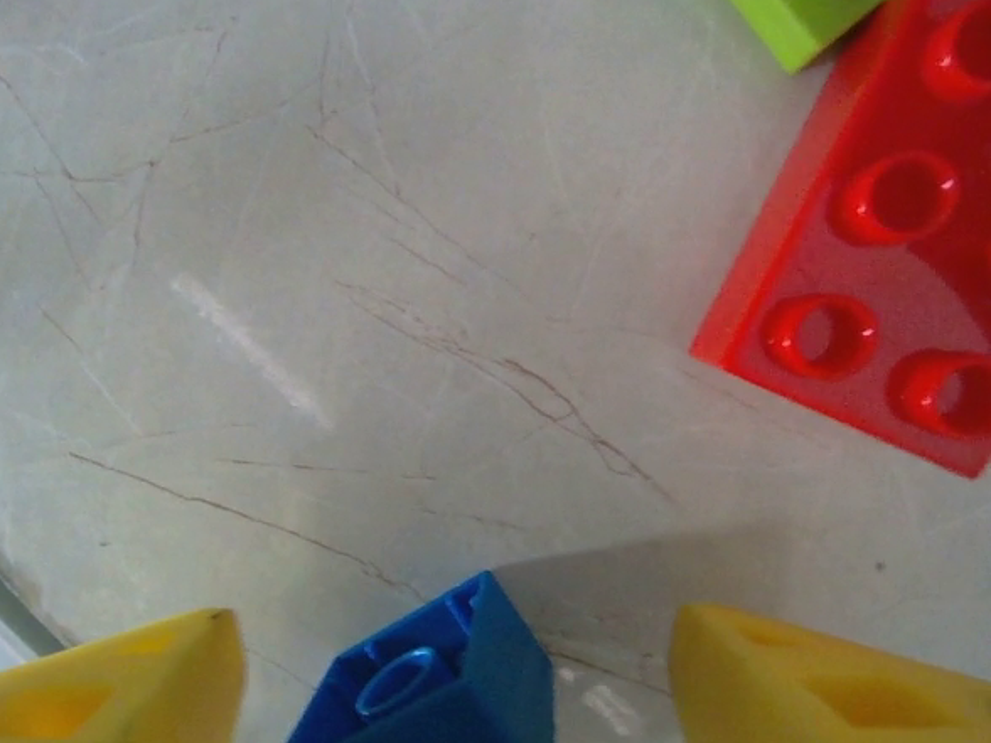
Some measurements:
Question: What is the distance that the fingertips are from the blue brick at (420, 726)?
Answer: 0.018 m from the fingertips.

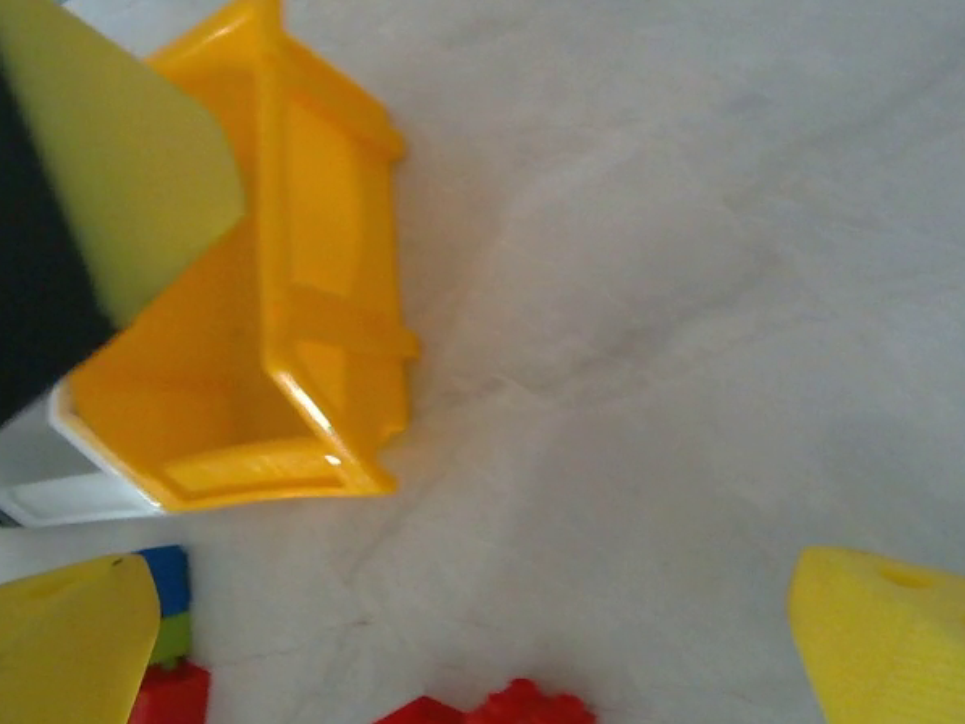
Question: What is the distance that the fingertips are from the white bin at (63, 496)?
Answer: 0.287 m from the fingertips.

